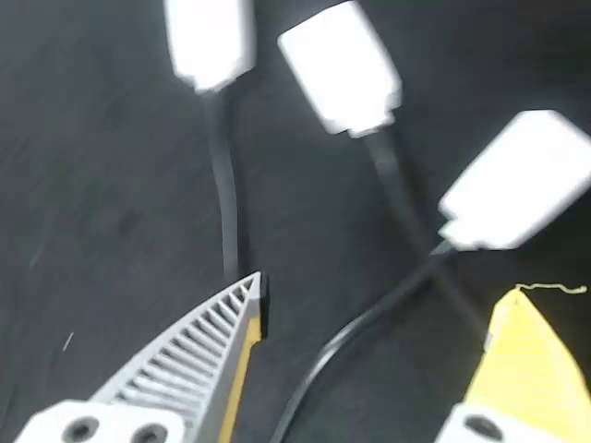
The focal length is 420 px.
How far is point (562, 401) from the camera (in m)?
0.082
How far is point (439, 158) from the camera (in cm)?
18.6
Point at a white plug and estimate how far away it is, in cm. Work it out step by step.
Location: (342, 65)
Endpoints: (306, 94), (385, 50)
Span in pixels = √((385 − 306)² + (94 − 50)²) = 90 px
True span ≈ 4.2 cm
Distance = focal length × true span / span in pixels = 420 × 4.2 / 90 = 19.6 cm
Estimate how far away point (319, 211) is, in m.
0.195
